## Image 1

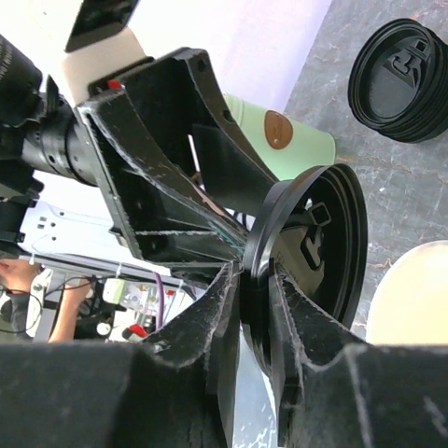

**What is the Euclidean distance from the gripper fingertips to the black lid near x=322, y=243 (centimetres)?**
5.1

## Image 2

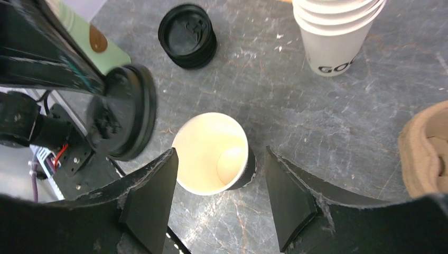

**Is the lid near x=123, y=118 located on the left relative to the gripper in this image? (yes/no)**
yes

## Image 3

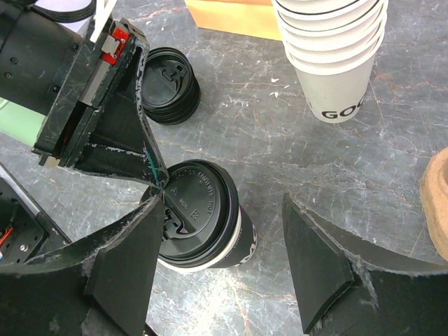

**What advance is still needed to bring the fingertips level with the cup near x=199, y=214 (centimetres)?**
4.0

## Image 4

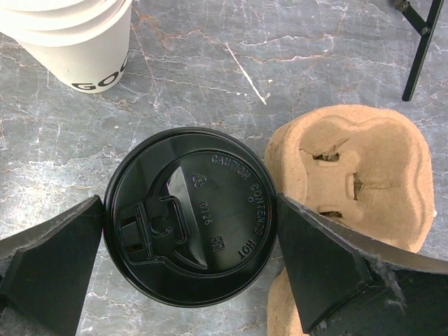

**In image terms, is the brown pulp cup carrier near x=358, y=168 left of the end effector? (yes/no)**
no

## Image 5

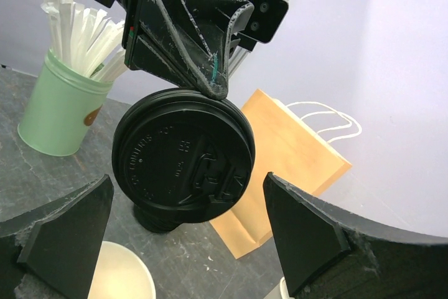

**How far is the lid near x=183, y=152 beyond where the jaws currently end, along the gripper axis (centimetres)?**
1.4

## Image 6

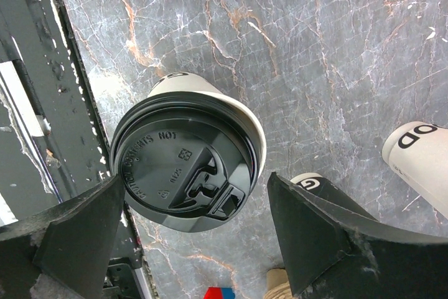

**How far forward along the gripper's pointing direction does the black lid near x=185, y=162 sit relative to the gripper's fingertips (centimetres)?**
0.6

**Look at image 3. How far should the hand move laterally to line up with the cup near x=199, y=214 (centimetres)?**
left: 1.8

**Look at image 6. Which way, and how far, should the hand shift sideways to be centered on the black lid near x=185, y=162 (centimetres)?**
left: 0.6

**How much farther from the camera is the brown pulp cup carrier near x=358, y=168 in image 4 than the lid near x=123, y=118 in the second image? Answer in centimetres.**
5.2

